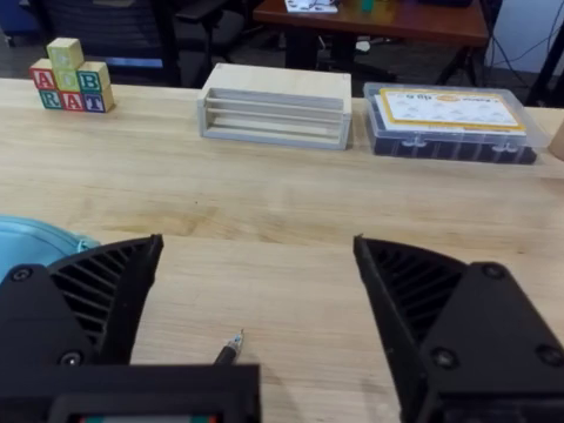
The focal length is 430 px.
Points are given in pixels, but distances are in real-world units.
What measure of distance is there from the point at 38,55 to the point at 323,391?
3.400 meters

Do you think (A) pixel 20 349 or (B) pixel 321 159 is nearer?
(A) pixel 20 349

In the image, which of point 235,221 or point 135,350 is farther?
point 235,221

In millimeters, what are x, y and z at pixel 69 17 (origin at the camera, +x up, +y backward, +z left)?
(627, -1333, 683)

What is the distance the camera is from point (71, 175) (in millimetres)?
462

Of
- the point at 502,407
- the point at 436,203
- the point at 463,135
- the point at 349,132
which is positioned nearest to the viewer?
the point at 502,407

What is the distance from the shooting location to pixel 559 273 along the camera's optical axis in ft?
1.313

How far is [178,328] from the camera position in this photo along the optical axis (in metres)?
0.328

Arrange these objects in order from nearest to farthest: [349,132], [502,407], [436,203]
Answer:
[502,407]
[436,203]
[349,132]

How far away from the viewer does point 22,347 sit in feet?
0.355

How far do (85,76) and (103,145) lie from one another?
0.341ft

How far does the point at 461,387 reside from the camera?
0.103m

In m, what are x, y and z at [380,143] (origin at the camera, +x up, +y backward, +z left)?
(0.081, -0.519, -0.116)

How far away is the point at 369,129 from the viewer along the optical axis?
0.567 metres

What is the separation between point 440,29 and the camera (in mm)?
1303

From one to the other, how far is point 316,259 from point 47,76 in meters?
0.431

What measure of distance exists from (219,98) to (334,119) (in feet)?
0.476

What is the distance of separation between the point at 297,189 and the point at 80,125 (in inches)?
11.94

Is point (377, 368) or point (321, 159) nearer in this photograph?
point (377, 368)

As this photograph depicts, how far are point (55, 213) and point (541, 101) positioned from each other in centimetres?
264.6

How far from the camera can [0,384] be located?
0.096 m

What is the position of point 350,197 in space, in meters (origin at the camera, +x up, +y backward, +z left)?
(0.015, -0.465, -0.073)

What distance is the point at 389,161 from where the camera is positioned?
0.523 meters
